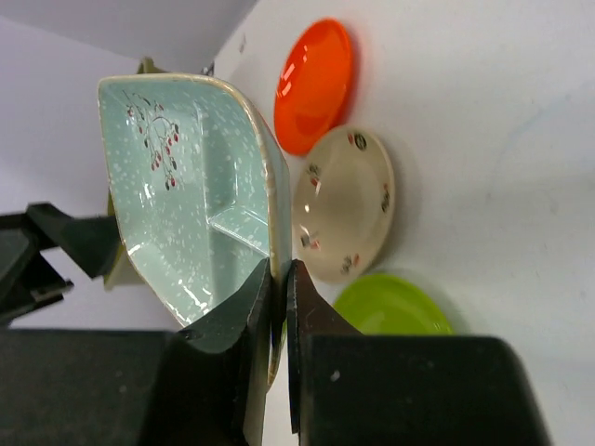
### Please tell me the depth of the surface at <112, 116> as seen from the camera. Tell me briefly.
Along the camera's viewing axis, the surface at <112, 116> is 9.9 inches out.

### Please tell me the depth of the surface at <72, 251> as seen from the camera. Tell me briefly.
Along the camera's viewing axis, the surface at <72, 251> is 12.8 inches out.

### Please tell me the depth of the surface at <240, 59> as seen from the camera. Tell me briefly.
Along the camera's viewing axis, the surface at <240, 59> is 25.9 inches out.

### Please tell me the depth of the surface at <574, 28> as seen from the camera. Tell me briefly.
Along the camera's viewing axis, the surface at <574, 28> is 8.0 inches out.

